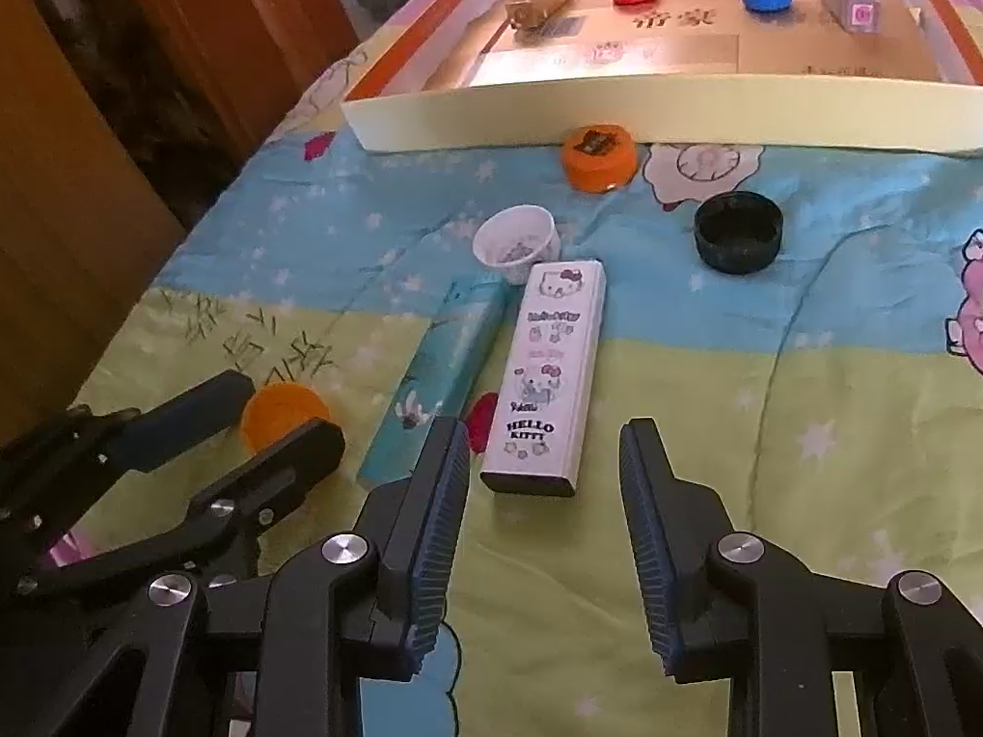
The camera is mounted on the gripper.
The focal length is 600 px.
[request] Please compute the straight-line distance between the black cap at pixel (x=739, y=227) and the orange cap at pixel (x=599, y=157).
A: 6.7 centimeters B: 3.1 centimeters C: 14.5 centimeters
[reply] A
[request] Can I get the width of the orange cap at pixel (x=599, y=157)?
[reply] 3.0 centimeters
